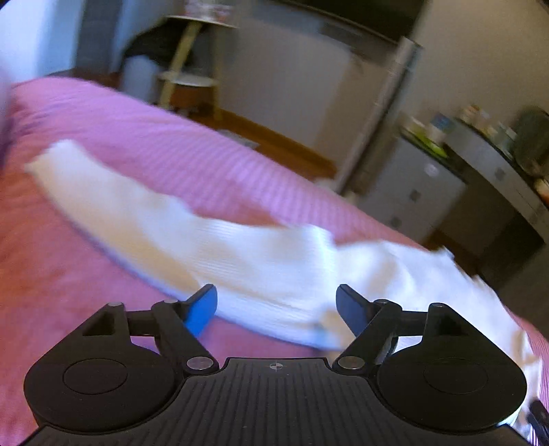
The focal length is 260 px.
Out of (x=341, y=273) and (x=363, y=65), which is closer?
(x=341, y=273)

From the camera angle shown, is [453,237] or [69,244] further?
[453,237]

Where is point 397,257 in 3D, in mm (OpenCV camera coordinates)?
(152, 39, 289)

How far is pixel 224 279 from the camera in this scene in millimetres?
199

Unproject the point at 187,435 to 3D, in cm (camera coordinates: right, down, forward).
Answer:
(-1.8, 4.3, 3.7)

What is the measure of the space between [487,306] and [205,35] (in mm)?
1984

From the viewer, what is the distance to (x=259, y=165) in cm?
35.6

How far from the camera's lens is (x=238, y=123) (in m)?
1.71

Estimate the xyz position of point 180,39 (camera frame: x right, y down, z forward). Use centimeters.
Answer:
(-60.3, -121.5, 126.8)

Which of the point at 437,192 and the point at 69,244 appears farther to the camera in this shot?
the point at 437,192

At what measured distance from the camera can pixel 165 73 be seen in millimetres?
1312

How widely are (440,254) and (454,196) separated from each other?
0.94 metres

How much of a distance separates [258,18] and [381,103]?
984 millimetres

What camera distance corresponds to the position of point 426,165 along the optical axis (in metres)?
1.00

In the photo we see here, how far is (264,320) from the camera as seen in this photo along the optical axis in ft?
0.60

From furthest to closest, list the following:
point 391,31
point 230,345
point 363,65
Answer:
point 363,65 → point 391,31 → point 230,345

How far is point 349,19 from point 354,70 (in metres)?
0.34

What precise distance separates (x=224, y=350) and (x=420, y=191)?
120.2cm

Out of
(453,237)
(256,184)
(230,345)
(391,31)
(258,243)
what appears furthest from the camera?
(453,237)

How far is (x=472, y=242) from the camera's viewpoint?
1437 mm

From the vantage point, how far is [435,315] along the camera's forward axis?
0.08 meters

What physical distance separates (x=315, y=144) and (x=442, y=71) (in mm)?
970

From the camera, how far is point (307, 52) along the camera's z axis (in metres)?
1.31
